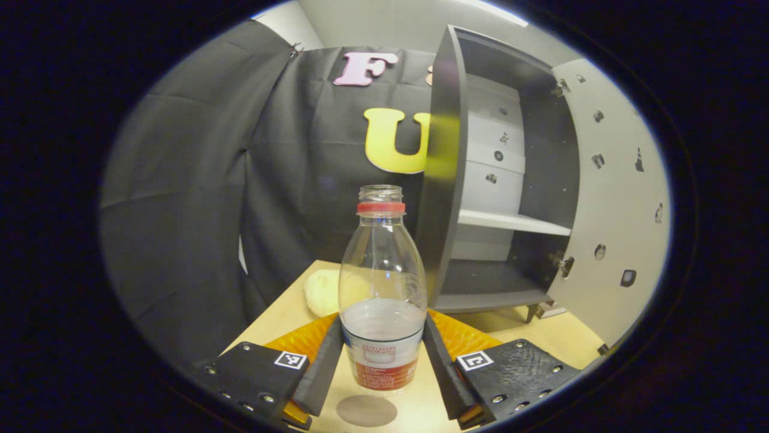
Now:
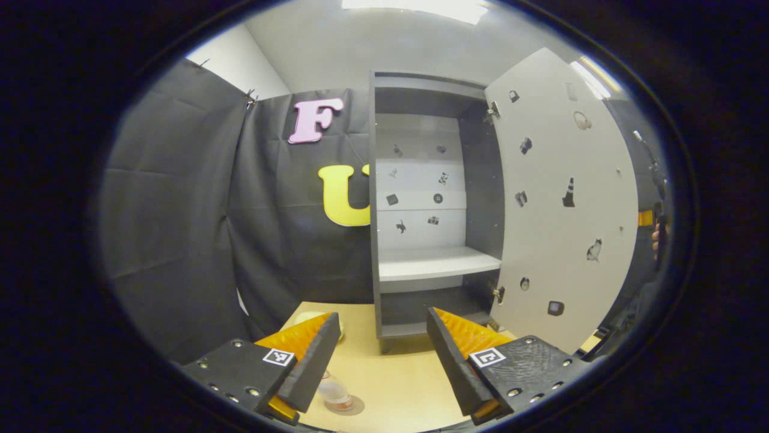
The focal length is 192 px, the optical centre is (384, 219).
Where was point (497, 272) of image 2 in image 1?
[566, 240]
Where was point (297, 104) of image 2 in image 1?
[347, 54]
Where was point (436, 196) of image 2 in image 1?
[497, 153]
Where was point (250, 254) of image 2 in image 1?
[265, 196]
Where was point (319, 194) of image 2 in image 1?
[362, 134]
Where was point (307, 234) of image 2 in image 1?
[340, 177]
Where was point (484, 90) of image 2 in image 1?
[551, 69]
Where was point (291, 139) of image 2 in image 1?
[337, 81]
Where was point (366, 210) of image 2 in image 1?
[416, 157]
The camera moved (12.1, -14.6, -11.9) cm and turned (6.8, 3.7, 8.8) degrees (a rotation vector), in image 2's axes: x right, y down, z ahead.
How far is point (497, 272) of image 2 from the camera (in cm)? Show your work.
In image 1: (566, 240)
Lens distortion: too large to triangulate
Estimated depth ≈ 48.2 cm
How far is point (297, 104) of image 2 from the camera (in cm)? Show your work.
In image 1: (347, 54)
Lens distortion: too large to triangulate
Estimated depth ≈ 88.5 cm
